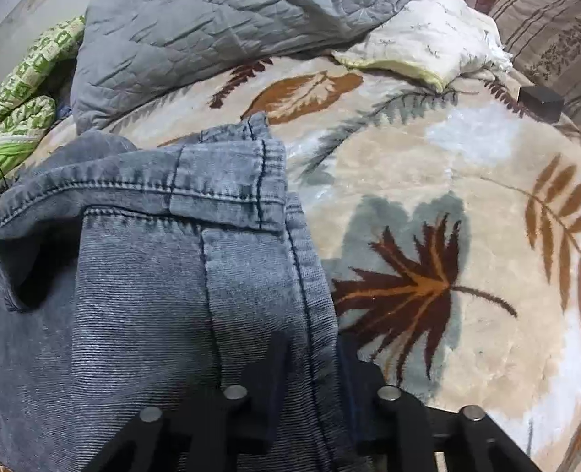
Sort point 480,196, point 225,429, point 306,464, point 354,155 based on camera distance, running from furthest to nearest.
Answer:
1. point 354,155
2. point 480,196
3. point 306,464
4. point 225,429

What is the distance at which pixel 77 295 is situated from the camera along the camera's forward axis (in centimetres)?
10.6

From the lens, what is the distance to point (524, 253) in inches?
5.10

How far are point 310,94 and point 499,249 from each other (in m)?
0.26

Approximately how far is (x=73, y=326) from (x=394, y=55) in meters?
0.40

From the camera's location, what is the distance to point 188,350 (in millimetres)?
111

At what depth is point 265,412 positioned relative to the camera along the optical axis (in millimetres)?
67

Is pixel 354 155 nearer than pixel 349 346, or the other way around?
pixel 349 346

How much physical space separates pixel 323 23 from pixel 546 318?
0.42 m

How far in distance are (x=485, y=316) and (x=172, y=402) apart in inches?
6.12

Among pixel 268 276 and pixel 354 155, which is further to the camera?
pixel 354 155

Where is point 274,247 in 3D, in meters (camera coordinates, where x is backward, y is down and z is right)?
(-0.148, 0.006, -0.008)

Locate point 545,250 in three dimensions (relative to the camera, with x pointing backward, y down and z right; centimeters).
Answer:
(-12.6, 0.4, 16.4)

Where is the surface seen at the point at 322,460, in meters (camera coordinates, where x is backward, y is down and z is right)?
(-0.083, 0.086, 0.011)

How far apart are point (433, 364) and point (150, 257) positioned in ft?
0.48

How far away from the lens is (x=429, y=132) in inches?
8.44

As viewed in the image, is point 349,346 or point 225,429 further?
point 349,346

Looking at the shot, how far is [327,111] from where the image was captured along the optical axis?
0.26 metres

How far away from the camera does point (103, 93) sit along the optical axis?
13.97 inches

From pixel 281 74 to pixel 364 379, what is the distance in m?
0.38

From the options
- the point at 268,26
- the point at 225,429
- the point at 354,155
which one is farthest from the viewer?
the point at 268,26

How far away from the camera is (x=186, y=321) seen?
0.389 feet

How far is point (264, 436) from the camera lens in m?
0.06
